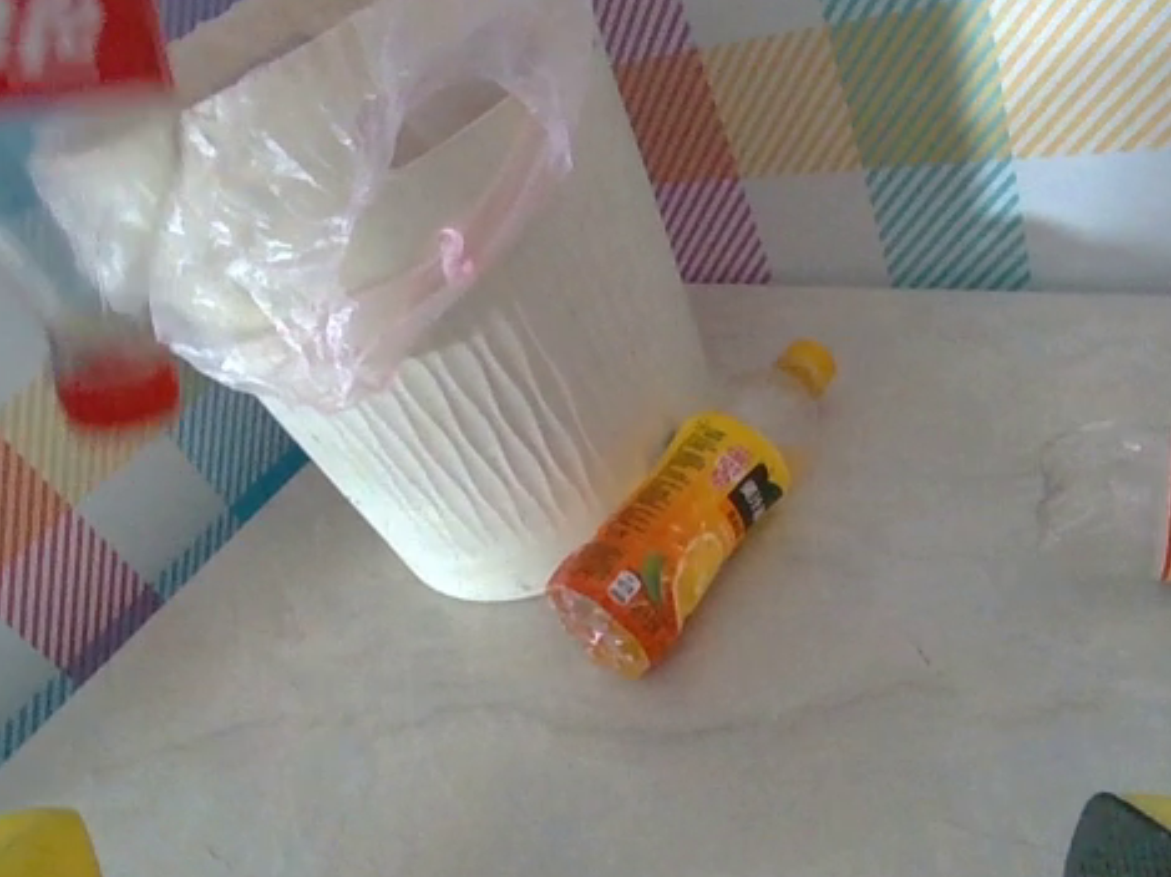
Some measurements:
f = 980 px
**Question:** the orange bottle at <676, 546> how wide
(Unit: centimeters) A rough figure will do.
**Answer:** 5 centimeters

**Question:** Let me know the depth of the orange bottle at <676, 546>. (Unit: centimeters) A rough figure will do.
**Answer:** 45 centimeters

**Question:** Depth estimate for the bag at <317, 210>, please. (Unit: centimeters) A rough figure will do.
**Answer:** 36 centimeters

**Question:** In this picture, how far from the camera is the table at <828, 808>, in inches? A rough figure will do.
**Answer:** 15 inches

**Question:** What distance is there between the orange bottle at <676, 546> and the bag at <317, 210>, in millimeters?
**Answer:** 212 millimeters

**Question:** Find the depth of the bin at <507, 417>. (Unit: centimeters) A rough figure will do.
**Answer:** 46 centimeters

